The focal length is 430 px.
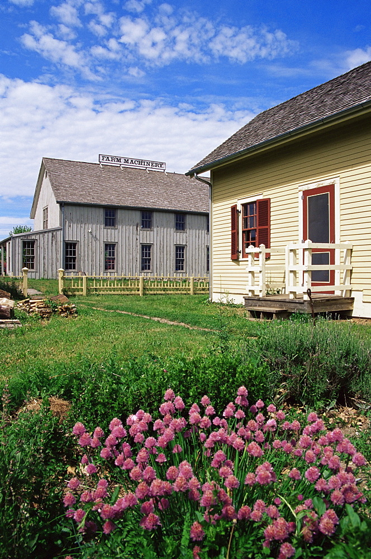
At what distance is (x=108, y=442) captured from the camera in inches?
79.7

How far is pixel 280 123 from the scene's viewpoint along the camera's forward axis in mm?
12094

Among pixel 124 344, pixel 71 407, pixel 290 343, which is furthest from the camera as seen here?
pixel 124 344

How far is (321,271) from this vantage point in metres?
10.9

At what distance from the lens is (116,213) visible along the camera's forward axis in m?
29.0

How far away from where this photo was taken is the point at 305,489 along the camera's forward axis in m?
2.01

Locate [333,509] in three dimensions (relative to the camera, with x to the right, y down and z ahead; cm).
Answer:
(63, 99, 186)

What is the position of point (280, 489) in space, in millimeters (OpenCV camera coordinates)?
(442, 975, 2010)

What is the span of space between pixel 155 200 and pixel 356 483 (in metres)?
29.3

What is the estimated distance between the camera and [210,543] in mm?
1656

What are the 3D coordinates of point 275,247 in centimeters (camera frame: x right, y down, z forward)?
(250, -90, 1209)

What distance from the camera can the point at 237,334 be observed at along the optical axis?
7789mm

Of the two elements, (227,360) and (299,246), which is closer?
(227,360)

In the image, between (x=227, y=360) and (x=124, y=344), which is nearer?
(x=227, y=360)

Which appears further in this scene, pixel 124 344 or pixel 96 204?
pixel 96 204

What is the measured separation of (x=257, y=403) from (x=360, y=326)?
6314mm

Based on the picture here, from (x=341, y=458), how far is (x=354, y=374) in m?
2.13

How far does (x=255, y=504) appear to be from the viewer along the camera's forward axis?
1.67 metres

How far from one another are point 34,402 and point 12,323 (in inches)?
199

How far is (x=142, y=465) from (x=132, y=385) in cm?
150

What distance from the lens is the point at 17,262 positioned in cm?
2672

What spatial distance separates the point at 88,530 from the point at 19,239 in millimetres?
26656

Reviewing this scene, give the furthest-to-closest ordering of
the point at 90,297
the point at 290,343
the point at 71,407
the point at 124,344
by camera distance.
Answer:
1. the point at 90,297
2. the point at 124,344
3. the point at 290,343
4. the point at 71,407
